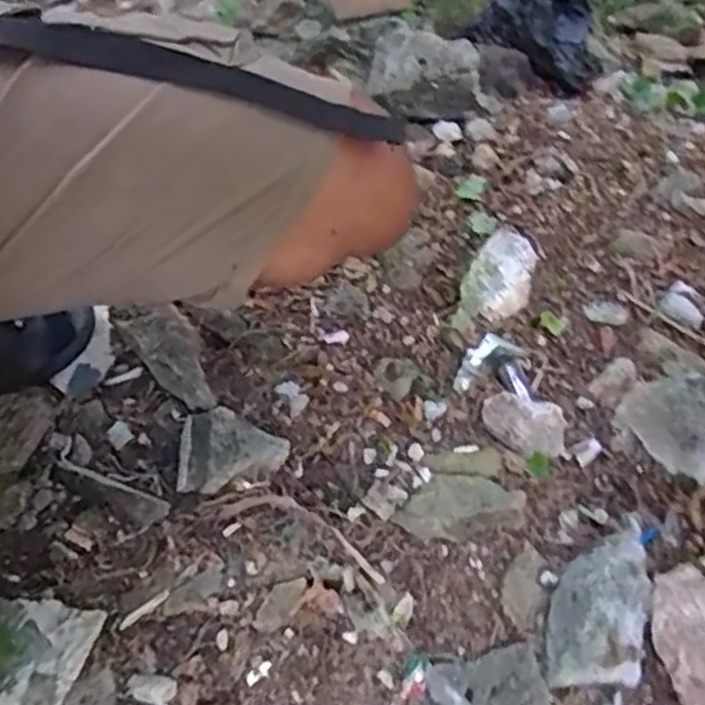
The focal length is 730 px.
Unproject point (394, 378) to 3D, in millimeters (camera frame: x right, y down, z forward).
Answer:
(38, 23, 663)

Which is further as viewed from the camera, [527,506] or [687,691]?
[527,506]

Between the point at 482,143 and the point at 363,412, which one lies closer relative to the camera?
the point at 363,412

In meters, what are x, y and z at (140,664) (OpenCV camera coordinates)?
(-0.150, 0.221, 0.532)

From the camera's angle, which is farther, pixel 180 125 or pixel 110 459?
pixel 110 459

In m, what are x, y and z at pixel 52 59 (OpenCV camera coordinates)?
(-0.168, -0.165, 0.412)

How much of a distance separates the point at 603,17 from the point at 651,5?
9.8 centimetres

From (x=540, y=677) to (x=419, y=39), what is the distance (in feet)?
2.232

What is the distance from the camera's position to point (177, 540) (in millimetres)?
578

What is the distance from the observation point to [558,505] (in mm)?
606

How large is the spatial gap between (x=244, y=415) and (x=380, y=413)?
118 millimetres

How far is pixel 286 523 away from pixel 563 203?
1.471ft

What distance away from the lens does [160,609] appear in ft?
1.821

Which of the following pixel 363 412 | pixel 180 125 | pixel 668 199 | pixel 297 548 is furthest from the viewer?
pixel 668 199

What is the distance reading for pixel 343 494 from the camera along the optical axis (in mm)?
612

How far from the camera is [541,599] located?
1.805 ft

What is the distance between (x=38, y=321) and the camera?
2.117 ft

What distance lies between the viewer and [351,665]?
1.788ft

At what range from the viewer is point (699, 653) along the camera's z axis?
19.62 inches

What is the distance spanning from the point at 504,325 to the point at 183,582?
35.7cm

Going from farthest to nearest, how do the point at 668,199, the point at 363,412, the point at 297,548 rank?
1. the point at 668,199
2. the point at 363,412
3. the point at 297,548

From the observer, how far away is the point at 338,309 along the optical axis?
2.358ft

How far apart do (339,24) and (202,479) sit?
65.4 cm
